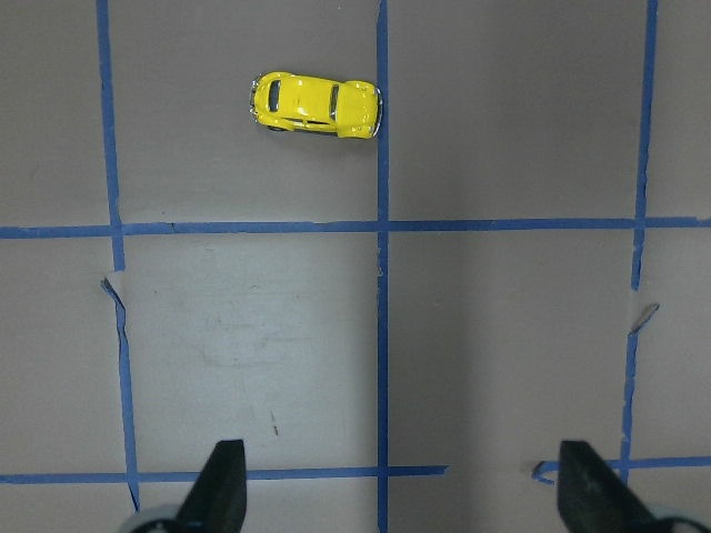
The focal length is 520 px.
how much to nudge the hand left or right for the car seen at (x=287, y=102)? My estimate is 7.4 cm to the left.
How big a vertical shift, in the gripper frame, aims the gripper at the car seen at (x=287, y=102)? Approximately 16.4 cm up.
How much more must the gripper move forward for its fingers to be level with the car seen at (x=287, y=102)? Approximately 28.7 cm.
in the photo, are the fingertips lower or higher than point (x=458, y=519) The fingertips are higher in the photo.
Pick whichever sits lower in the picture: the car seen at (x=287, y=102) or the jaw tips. In the picture, the jaw tips appear lower than the car seen at (x=287, y=102).
